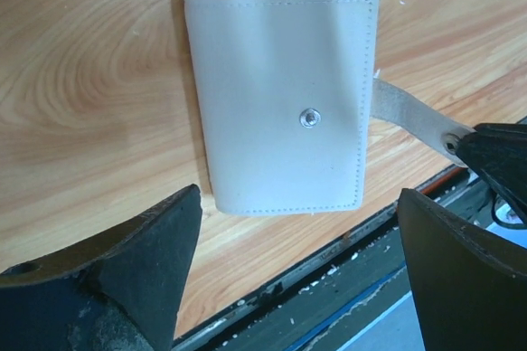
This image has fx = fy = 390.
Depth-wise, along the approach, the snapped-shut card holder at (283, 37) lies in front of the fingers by 49 mm.
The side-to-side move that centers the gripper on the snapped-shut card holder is 6 mm to the left.
